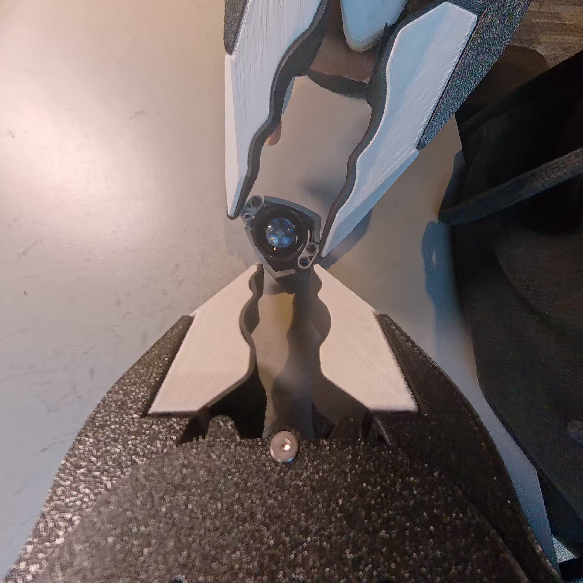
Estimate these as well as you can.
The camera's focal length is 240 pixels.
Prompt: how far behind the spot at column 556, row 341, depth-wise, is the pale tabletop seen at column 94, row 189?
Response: Around 50 mm

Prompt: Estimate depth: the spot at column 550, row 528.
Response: Around 149 mm

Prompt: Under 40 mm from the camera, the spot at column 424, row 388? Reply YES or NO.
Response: NO

